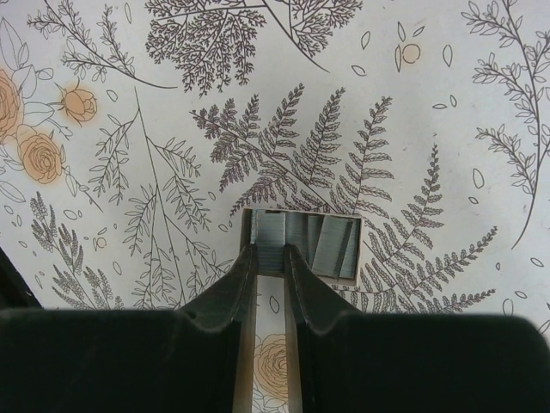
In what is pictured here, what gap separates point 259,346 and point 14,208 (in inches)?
6.37

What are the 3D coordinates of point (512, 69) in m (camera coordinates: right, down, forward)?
(0.093, -0.055, 0.131)

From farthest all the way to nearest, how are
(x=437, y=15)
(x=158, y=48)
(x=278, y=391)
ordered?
(x=278, y=391) → (x=158, y=48) → (x=437, y=15)

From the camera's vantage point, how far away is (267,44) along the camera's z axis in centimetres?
14.8

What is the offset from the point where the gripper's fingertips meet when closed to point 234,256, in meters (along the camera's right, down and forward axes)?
(-0.019, 0.004, 0.021)

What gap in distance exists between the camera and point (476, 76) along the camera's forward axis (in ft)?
0.438

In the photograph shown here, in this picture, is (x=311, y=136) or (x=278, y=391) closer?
(x=311, y=136)

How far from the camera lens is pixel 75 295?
19.6 centimetres

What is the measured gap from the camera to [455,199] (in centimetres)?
14.4

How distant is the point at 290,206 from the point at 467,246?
0.080 meters

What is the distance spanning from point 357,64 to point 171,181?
103 millimetres

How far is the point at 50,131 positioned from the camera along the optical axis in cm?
17.9

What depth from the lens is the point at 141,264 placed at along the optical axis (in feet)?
0.599

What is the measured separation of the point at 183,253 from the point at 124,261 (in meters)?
0.037

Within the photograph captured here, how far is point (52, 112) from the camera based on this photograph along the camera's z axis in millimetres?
177

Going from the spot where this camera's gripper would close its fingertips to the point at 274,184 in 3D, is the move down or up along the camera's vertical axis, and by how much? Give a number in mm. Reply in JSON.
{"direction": "up", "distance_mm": 31}

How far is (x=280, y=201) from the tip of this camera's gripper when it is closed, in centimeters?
2.6

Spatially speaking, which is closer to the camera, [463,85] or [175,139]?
[463,85]

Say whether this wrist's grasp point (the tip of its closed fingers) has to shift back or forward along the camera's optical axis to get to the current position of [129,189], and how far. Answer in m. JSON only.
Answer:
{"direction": "forward", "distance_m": 0.027}

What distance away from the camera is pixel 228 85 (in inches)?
6.10

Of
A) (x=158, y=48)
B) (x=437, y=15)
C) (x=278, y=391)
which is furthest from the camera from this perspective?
(x=278, y=391)

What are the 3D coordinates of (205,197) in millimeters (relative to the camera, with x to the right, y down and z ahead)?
(-34, -6, 167)

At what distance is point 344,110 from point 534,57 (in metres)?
0.073

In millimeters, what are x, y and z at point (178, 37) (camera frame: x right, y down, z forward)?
(-45, -80, 156)

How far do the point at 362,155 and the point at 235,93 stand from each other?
0.064 metres

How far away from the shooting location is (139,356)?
31 mm

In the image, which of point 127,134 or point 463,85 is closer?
point 463,85
